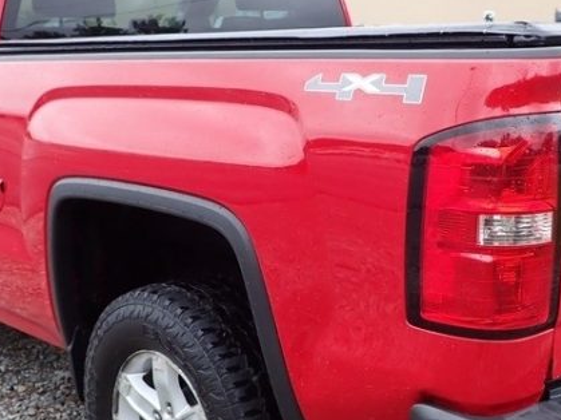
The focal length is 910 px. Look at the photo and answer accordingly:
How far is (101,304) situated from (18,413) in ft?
3.43

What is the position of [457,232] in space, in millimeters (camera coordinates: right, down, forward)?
(351, 44, 1794)

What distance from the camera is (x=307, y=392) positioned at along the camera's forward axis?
2120 millimetres

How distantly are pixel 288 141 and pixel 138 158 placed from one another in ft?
1.84

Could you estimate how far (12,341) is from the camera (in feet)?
15.2

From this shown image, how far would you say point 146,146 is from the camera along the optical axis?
2450mm

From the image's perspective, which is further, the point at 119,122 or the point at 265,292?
the point at 119,122

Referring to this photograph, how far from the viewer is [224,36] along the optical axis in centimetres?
231

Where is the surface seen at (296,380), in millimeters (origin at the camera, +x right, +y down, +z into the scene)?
(39, 401, 2135)

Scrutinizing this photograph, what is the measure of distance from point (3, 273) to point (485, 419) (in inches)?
77.2

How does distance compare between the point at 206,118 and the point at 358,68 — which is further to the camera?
the point at 206,118

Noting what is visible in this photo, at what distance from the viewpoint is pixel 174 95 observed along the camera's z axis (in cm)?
241

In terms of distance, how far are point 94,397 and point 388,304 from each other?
4.10ft

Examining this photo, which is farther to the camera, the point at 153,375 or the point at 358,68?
the point at 153,375

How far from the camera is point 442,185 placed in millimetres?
1786

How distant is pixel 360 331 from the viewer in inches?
77.5

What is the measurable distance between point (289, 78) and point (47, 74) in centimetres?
106

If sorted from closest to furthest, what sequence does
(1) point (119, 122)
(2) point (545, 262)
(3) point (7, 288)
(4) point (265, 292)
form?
1. (2) point (545, 262)
2. (4) point (265, 292)
3. (1) point (119, 122)
4. (3) point (7, 288)

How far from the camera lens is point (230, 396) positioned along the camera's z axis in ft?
7.51

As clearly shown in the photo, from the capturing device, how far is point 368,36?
199 cm

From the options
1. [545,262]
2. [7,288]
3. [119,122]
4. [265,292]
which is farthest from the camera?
[7,288]

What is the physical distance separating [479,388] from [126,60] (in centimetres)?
135

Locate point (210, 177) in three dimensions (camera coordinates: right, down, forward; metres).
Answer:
(-0.17, -0.08, 2.26)
